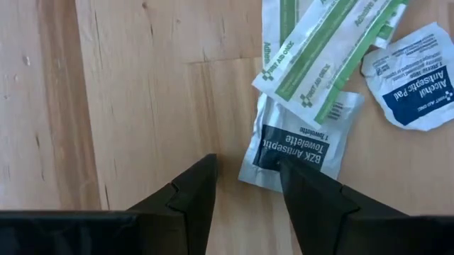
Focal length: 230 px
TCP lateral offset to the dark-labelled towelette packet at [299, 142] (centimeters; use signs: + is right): 2.1
